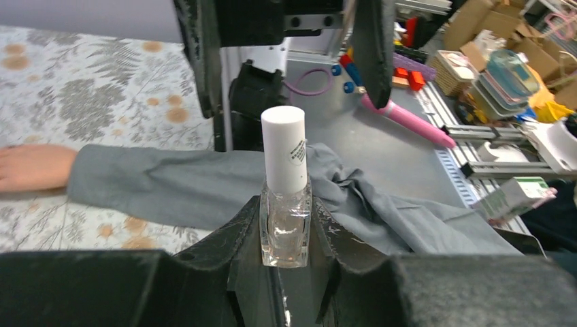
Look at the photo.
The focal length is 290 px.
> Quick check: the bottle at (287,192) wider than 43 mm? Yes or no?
no
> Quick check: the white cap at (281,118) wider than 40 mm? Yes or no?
no
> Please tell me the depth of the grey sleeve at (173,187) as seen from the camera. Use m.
0.422 m
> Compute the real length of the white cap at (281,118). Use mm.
32 mm
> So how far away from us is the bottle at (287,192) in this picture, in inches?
4.4 in
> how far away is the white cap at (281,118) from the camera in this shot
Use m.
0.099 m
